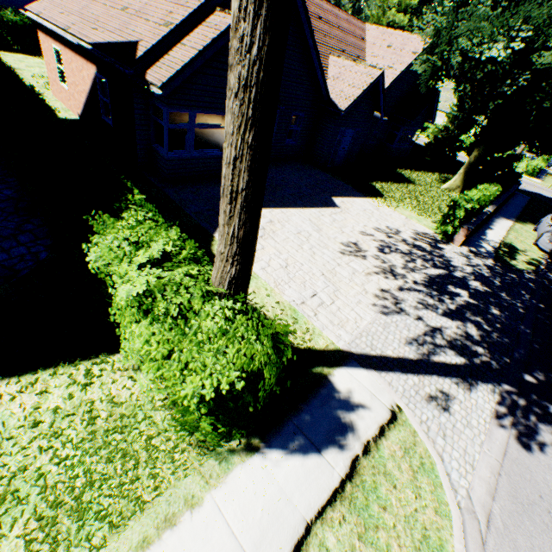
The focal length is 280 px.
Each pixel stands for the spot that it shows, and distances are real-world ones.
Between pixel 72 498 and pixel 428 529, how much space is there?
4.97 meters

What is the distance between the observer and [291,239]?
9695 millimetres

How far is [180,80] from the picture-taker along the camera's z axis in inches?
329

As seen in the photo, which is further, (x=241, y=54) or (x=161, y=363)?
(x=161, y=363)

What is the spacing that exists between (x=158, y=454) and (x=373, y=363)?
4.60 metres

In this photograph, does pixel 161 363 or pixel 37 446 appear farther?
pixel 37 446

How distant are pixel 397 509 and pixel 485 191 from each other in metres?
17.6

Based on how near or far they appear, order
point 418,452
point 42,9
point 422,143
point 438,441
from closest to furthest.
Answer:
point 418,452 → point 438,441 → point 42,9 → point 422,143

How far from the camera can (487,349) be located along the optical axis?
7.63 m

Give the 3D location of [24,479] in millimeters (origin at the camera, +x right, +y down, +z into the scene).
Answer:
(-3192, 2590, 3504)

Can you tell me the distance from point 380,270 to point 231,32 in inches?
332

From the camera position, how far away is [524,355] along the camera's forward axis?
309 inches

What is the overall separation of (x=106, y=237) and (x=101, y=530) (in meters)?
3.81

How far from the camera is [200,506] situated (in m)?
3.68

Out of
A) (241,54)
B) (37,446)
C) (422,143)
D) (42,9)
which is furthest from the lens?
(422,143)

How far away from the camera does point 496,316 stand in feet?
29.4

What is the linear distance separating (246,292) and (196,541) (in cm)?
322

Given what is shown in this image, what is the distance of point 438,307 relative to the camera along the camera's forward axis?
862cm

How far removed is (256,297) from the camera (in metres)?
7.07

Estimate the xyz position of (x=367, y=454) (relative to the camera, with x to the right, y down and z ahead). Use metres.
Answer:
(1.56, 3.05, 4.70)

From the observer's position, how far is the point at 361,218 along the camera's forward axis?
1258 cm

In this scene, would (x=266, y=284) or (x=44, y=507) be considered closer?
(x=44, y=507)

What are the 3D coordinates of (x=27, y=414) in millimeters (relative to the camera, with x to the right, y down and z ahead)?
(-3670, 2042, 4070)
